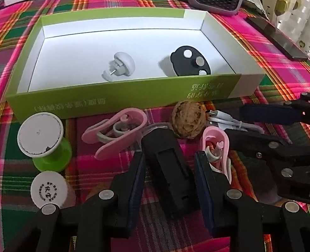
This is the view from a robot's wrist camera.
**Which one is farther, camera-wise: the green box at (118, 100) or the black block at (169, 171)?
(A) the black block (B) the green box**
B

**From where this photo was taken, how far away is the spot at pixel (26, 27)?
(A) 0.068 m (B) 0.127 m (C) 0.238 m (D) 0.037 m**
C

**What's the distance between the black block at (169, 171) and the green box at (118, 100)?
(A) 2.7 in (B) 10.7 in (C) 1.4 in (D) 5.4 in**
A

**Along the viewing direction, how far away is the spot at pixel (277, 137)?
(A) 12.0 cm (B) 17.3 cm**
A

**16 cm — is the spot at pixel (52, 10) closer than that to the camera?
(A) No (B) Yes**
A

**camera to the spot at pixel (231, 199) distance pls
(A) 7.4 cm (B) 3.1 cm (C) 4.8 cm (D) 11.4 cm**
A

